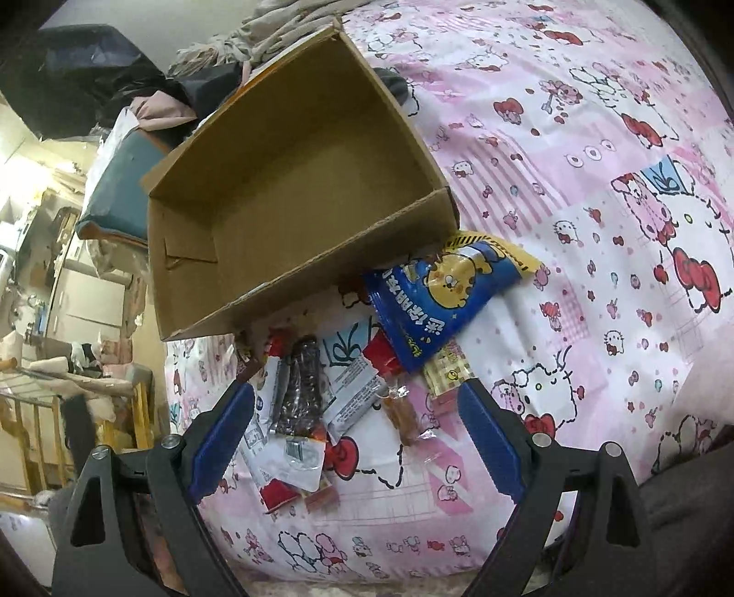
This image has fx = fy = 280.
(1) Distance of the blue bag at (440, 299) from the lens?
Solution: I'd estimate 16.2 centimetres.
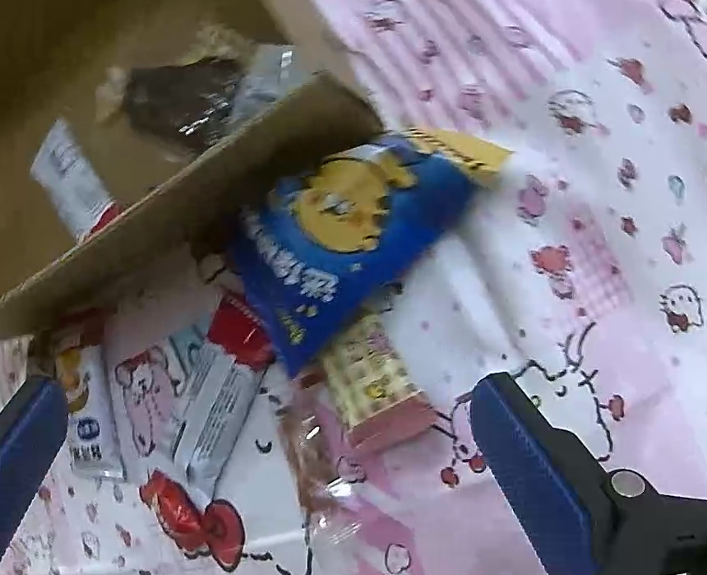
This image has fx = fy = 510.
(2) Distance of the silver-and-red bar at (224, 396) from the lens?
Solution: I'd estimate 21.9 centimetres.
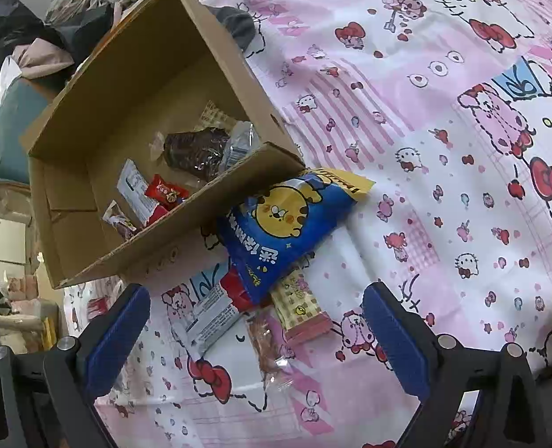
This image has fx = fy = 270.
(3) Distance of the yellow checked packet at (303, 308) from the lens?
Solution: I'd estimate 18.4 centimetres.
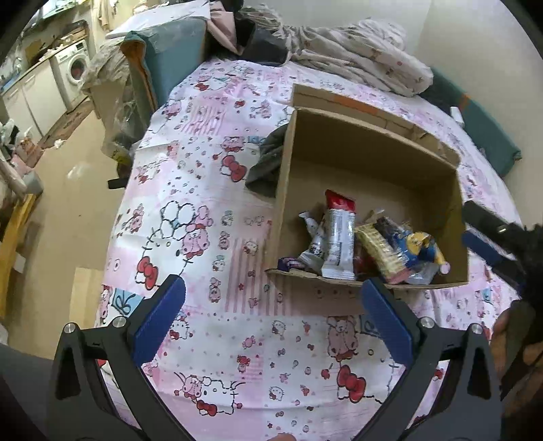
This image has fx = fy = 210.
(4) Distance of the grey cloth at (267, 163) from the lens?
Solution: I'd estimate 31.0 centimetres.
